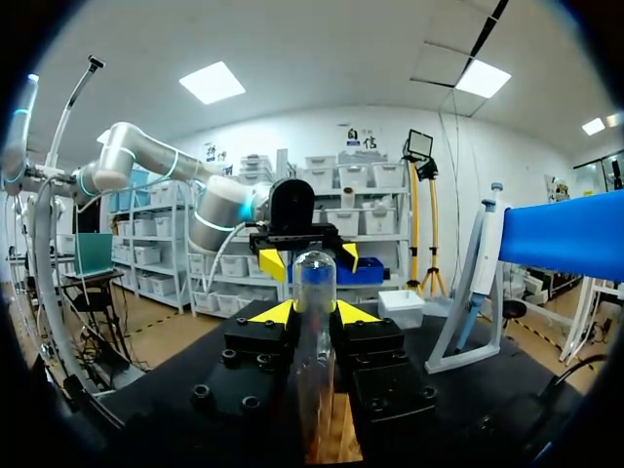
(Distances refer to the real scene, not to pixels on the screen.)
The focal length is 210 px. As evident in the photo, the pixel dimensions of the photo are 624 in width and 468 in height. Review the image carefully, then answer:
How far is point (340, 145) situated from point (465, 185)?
67.26 inches

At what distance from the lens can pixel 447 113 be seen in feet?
6.993

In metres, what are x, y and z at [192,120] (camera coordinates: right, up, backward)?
(-1.818, 1.585, -2.320)

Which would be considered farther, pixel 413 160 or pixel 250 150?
pixel 250 150

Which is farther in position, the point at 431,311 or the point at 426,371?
the point at 431,311

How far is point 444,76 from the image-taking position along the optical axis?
145.3 cm

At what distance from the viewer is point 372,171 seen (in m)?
1.826

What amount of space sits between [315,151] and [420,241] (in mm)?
1628

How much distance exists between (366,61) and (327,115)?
3.146 feet

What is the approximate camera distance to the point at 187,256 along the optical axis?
1.992 meters

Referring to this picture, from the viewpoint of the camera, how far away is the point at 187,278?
2.009m

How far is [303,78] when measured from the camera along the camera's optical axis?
5.922 ft

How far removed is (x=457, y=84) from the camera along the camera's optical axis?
1.476 meters

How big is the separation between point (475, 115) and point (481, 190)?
1.159 metres

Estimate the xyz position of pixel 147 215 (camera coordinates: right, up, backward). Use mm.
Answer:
(-2866, 209, -2630)

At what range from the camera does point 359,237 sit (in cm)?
174.3
